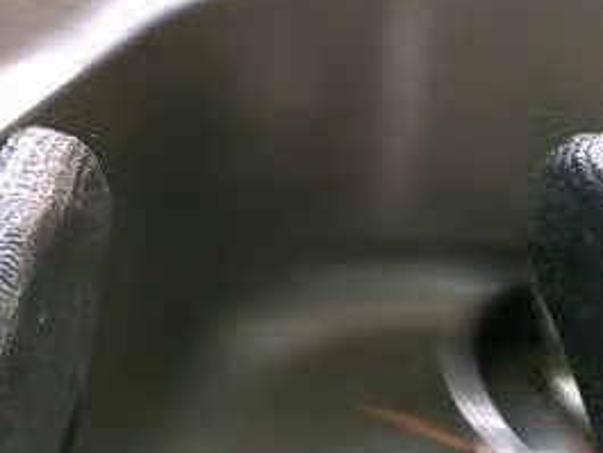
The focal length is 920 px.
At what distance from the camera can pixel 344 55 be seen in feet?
1.524

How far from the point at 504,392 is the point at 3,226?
1.282ft

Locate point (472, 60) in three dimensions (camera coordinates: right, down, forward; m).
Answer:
(0.087, -0.085, 0.476)

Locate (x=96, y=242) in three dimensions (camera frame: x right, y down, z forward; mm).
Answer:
(-21, 2, 93)

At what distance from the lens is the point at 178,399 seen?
0.434 meters

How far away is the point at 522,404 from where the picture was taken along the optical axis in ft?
1.436

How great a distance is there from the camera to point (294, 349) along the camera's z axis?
484 mm

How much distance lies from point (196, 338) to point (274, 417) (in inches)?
2.07

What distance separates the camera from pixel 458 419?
1.490 feet

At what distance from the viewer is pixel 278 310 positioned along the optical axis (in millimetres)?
488

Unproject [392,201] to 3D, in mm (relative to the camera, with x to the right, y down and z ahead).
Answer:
(48, -14, 501)

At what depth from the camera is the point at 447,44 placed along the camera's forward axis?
473 millimetres

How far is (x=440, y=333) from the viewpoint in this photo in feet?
1.621

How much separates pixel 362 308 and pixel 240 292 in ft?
0.227

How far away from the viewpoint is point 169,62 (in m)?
0.397
